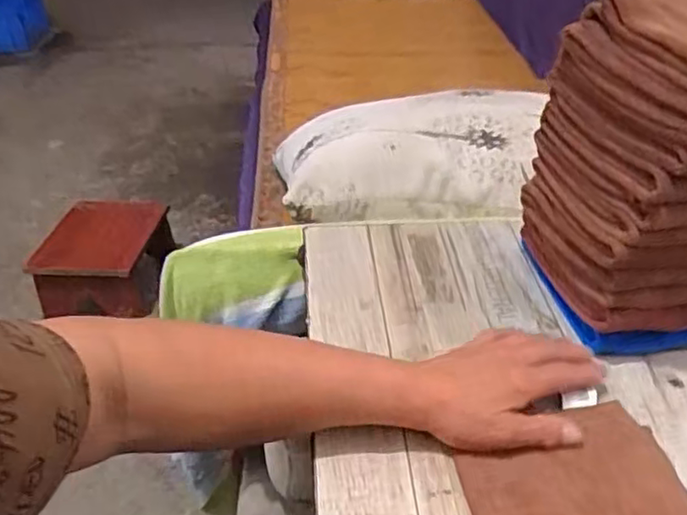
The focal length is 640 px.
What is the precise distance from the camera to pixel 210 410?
39.0 cm

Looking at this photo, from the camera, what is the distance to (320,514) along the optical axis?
1.342ft

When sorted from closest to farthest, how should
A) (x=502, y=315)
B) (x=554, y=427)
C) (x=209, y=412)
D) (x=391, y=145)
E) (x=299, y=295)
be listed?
(x=209, y=412)
(x=554, y=427)
(x=502, y=315)
(x=299, y=295)
(x=391, y=145)

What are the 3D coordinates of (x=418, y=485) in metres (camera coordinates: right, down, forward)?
(0.050, 0.151, 0.423)

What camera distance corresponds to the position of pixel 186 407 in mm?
387

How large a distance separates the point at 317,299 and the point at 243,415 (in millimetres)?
186

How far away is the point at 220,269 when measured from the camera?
66.8cm

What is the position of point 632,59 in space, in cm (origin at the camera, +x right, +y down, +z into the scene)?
(19.3, -13.2, 42.9)

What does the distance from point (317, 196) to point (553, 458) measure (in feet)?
1.33

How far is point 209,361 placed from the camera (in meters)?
0.39

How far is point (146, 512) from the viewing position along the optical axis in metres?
1.15

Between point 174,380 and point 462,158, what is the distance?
1.730ft

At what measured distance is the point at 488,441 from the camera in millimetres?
429

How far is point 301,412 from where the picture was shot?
1.364 ft

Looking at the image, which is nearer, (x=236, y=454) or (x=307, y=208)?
(x=307, y=208)

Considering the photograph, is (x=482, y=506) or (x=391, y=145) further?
(x=391, y=145)

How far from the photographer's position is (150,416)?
383 millimetres

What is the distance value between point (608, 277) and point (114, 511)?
1.01 meters

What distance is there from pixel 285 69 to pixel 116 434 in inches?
53.40

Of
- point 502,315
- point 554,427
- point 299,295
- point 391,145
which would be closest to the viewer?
point 554,427

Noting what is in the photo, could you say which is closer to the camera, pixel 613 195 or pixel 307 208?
pixel 613 195

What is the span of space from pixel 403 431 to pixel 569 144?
251mm

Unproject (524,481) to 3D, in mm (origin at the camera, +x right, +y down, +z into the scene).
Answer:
(119, 148, 421)
